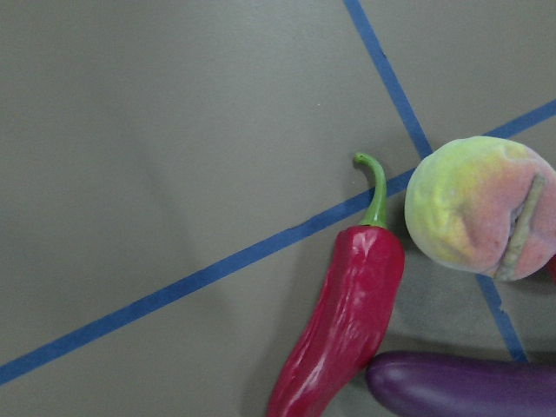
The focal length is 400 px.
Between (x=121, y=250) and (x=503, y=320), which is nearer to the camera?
(x=121, y=250)

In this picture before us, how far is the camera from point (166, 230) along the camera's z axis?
24.3cm

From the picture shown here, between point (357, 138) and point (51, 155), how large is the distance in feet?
0.61

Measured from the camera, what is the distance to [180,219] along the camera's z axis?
244 millimetres

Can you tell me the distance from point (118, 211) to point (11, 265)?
0.221 feet

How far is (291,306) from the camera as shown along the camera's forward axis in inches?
9.85

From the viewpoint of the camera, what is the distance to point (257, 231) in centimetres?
24.9

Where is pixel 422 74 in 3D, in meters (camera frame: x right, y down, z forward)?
(0.095, -0.090, 0.266)

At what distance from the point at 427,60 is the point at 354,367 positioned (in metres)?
0.20

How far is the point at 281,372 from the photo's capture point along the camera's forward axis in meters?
0.24

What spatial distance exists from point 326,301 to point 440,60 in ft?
0.57

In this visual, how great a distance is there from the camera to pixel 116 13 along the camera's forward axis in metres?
0.24

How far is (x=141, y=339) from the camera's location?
239mm

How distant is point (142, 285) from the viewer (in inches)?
9.44

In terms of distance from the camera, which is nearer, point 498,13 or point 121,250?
point 121,250

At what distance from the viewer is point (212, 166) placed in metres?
0.25

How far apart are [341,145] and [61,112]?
0.561ft

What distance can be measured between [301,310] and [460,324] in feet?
0.34

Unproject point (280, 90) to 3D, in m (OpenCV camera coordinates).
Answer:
(0.001, -0.075, 0.255)

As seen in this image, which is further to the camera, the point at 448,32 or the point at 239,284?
the point at 448,32

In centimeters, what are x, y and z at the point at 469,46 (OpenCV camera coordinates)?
(12.9, -11.0, 27.1)
